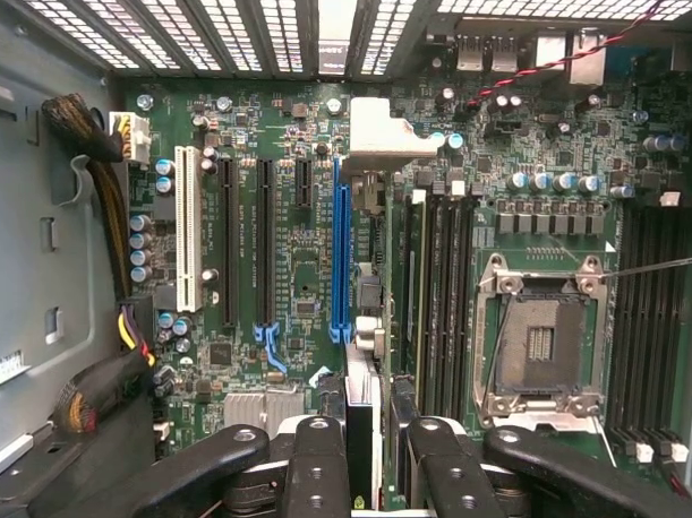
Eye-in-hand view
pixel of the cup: Cup not found.
open processor socket in view: Yes.
